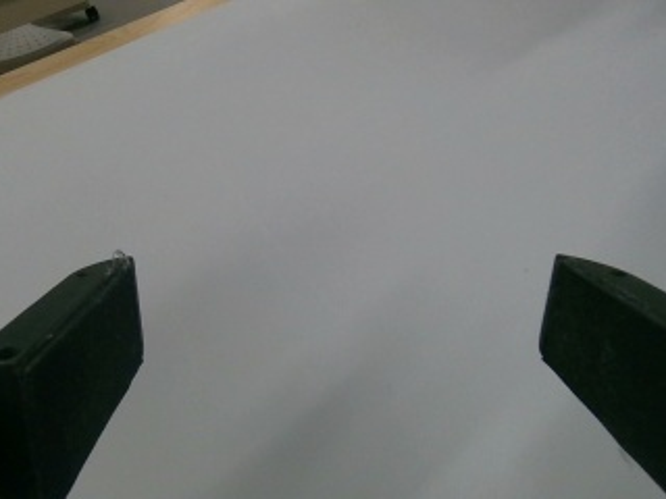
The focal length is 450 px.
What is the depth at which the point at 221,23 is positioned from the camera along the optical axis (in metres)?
0.357

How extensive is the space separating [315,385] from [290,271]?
2.10 inches

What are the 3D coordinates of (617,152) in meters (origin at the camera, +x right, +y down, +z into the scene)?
(0.138, -0.047, 0.233)

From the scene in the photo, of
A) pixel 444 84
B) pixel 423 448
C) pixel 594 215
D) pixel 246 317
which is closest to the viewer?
pixel 423 448

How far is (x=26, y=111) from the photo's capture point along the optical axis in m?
0.293

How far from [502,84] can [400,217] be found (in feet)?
0.414

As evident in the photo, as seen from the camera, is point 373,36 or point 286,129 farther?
point 373,36

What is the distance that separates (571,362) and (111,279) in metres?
0.091

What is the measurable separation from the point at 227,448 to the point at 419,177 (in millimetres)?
152

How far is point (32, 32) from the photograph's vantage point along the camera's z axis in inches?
58.22

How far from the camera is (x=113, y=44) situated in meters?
0.387

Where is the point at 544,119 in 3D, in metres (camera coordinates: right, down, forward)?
(0.113, -0.070, 0.254)

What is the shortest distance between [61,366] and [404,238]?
161 mm

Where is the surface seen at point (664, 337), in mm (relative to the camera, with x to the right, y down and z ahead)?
(50, 13, 73)

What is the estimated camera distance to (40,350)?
0.060 metres

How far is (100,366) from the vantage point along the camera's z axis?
7.6 centimetres

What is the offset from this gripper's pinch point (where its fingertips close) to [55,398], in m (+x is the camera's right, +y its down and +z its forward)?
(-0.040, 0.015, -0.051)

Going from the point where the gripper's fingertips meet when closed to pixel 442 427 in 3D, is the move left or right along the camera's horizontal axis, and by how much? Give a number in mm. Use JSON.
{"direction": "right", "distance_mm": 37}

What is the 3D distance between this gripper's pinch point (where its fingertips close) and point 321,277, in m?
0.081

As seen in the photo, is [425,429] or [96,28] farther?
[96,28]

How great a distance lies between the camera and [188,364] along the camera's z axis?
170 mm

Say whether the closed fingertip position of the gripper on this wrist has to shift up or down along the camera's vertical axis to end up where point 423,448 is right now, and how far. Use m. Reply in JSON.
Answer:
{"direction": "down", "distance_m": 0.057}

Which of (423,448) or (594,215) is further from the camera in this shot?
(594,215)

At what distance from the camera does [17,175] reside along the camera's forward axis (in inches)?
9.79

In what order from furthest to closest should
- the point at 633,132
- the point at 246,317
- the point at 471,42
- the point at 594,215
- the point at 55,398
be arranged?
the point at 471,42
the point at 633,132
the point at 594,215
the point at 246,317
the point at 55,398

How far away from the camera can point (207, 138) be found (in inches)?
10.29

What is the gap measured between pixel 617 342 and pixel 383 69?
25.4cm
